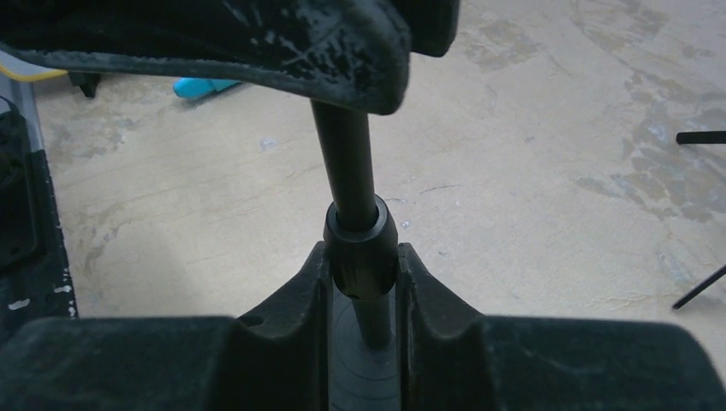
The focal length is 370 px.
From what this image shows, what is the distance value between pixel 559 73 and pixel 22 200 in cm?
49.8

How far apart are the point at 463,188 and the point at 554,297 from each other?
103 millimetres

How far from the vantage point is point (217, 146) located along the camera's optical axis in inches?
13.44

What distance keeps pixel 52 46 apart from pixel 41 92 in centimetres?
47.0

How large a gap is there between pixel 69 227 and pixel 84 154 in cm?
8.5

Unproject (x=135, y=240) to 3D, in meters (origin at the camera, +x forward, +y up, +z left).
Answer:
(0.292, -0.023, 0.185)

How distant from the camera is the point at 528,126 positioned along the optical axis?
0.328 meters

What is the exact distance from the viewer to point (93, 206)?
0.314 m

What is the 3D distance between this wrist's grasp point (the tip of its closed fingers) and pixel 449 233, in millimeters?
138

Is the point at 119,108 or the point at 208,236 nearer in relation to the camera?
the point at 208,236

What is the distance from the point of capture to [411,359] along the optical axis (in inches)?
3.52

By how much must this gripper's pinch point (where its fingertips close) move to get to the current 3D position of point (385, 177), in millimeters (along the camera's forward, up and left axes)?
(158, 43, -14)

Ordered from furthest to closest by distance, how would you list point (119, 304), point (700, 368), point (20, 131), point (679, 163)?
point (20, 131) → point (679, 163) → point (119, 304) → point (700, 368)

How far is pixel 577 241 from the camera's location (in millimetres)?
264

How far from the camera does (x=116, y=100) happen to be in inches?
15.39

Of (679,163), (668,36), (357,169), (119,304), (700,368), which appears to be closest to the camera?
(700,368)

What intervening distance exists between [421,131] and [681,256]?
8.37 inches

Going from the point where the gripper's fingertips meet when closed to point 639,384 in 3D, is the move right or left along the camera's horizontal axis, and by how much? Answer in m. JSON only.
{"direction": "right", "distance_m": 0.024}

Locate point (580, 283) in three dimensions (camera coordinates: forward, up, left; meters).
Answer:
(0.246, -0.048, -0.140)

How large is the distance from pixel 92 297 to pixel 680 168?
0.458m

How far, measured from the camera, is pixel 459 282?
25.4 centimetres

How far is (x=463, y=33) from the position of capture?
16.18 inches

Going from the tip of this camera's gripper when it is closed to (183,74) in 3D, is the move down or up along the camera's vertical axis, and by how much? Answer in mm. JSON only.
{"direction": "up", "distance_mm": 39}

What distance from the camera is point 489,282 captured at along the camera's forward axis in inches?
9.92

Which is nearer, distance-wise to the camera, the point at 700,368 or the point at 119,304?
the point at 700,368

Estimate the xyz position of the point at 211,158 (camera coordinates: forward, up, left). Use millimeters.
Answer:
(334, 48, 143)

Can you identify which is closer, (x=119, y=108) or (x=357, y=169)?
(x=357, y=169)
